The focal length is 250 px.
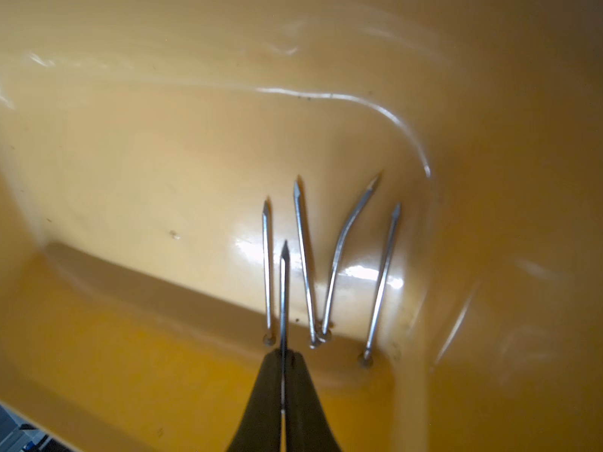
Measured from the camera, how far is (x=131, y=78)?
8.8 centimetres

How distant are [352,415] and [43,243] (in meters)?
0.206

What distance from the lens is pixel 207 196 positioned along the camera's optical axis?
10.4 cm

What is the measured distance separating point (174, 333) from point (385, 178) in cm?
15.1

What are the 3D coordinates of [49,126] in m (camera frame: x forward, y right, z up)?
(0.112, -0.120, 0.044)

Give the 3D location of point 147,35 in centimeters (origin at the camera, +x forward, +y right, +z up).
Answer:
(8.0, -5.2, 5.9)

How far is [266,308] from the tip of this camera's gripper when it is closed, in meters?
0.033

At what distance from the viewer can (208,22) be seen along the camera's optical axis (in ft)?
0.240

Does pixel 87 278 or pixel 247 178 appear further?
pixel 87 278

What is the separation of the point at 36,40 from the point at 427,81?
0.145 metres

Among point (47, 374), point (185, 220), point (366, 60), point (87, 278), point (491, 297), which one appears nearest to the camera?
point (366, 60)

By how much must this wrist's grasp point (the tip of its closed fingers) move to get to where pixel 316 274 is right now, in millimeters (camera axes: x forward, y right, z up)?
(10, 11, 30)

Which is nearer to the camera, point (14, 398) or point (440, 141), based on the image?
point (440, 141)

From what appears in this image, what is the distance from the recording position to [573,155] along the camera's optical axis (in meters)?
0.067

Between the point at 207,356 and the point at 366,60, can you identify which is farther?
the point at 207,356

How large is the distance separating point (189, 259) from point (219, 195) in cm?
4.3

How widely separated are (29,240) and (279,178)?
0.577ft

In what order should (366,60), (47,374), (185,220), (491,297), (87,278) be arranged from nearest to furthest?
1. (366,60)
2. (491,297)
3. (185,220)
4. (47,374)
5. (87,278)

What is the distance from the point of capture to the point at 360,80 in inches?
2.76

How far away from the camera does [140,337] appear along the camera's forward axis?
15.5 centimetres

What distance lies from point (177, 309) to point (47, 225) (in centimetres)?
9.6

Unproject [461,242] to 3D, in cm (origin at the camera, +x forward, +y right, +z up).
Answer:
(8.4, 5.0, -0.5)

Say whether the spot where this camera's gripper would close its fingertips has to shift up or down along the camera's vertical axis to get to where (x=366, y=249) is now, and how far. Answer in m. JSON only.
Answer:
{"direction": "up", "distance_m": 0.041}

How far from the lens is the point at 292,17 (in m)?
0.067

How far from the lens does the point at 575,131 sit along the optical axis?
0.065 meters

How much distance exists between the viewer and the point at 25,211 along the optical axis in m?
0.143

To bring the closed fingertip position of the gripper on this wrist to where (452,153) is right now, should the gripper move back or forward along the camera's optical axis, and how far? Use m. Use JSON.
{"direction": "back", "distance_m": 0.023}
